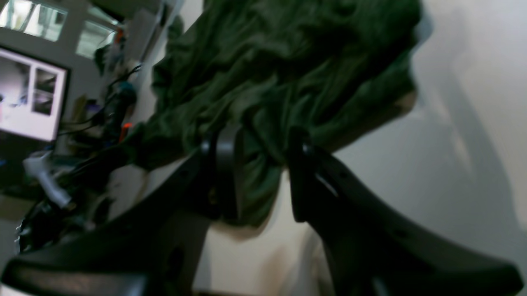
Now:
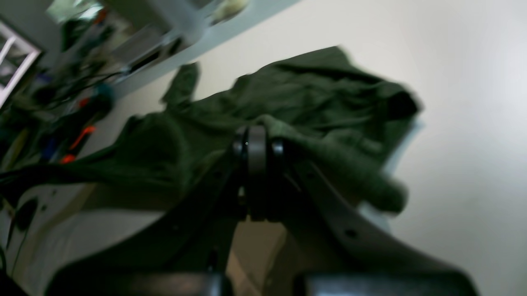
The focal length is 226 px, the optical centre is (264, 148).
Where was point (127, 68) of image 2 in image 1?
[139, 63]
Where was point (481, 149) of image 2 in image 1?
out of view
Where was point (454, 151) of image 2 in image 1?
out of view
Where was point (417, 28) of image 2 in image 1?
out of view
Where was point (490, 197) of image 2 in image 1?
out of view
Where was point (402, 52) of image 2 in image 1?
out of view
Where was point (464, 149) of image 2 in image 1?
out of view
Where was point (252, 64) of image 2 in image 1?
out of view
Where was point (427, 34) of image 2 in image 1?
out of view
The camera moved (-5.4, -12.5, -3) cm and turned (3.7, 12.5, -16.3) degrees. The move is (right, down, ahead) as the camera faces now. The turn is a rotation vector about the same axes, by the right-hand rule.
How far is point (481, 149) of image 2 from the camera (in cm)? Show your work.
Match in image 1: out of view, so can't triangulate
Depth by eye ≈ 18.4 cm
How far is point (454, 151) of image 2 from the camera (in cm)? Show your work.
Match in image 1: out of view, so can't triangulate
Depth by eye ≈ 19.3 cm
